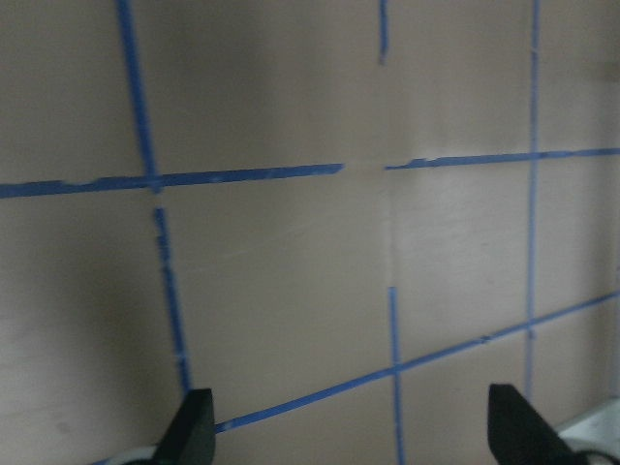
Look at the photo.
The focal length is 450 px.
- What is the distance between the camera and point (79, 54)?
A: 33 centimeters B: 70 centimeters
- A: 33 centimeters
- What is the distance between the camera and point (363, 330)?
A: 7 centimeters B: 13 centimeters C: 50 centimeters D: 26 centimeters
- C: 50 centimeters
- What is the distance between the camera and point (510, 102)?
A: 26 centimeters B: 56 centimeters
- B: 56 centimeters
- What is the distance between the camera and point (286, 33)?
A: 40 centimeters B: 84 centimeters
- A: 40 centimeters
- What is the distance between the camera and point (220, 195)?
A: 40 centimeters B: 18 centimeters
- A: 40 centimeters
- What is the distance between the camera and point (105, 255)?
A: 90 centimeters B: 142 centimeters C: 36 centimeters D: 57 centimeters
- C: 36 centimeters
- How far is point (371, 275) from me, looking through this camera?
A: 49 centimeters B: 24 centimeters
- A: 49 centimeters
